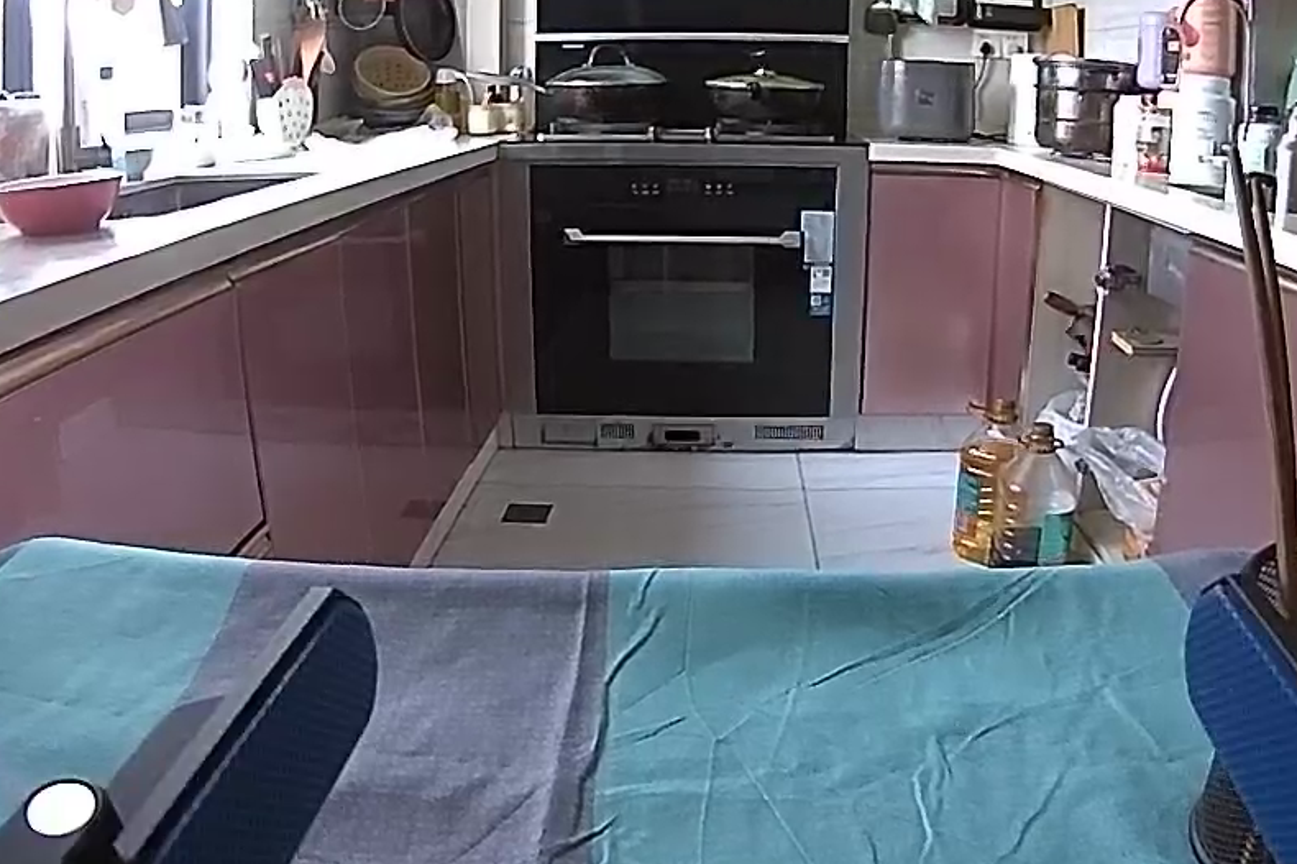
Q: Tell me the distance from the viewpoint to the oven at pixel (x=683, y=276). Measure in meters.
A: 2.37 metres.
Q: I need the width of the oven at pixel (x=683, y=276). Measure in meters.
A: 0.82 metres.
